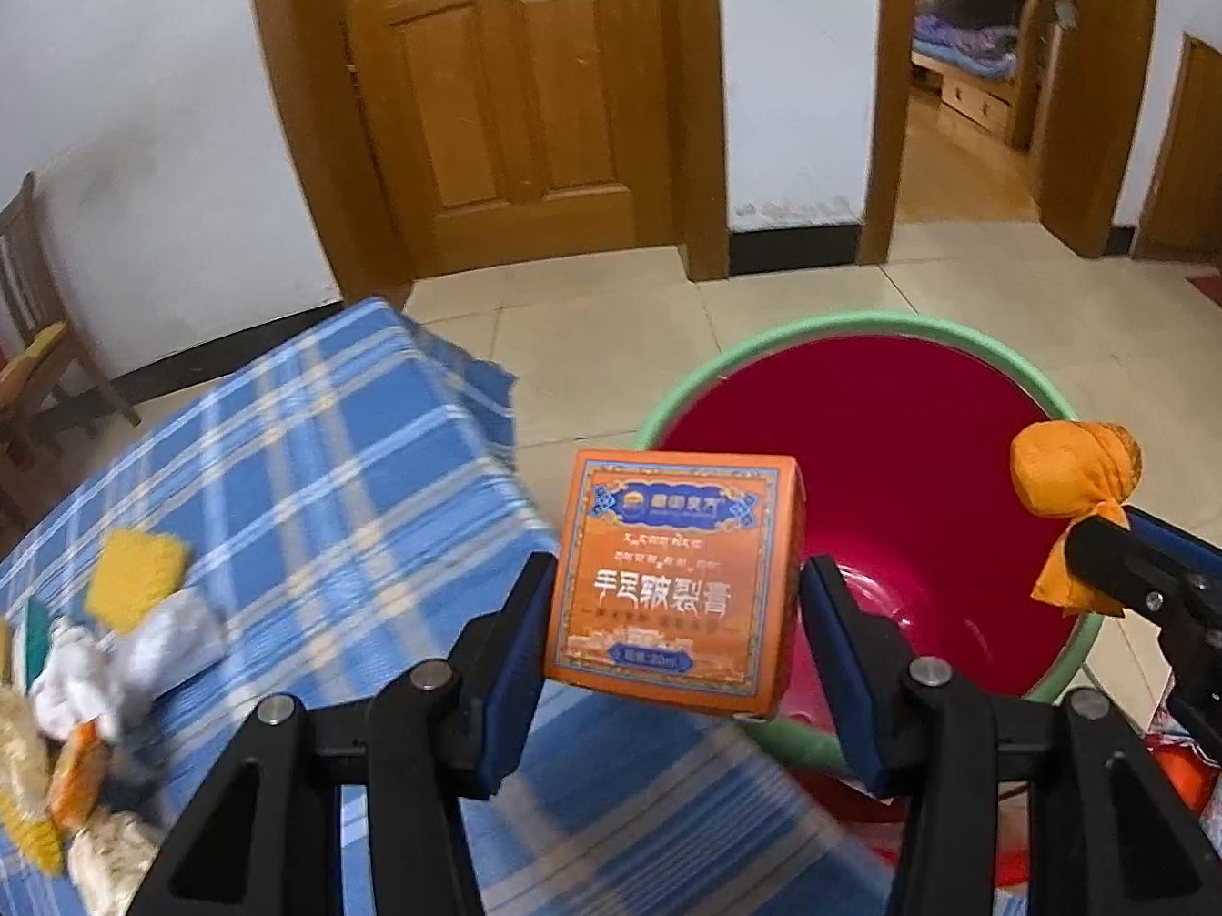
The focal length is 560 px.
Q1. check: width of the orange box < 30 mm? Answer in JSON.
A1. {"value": false}

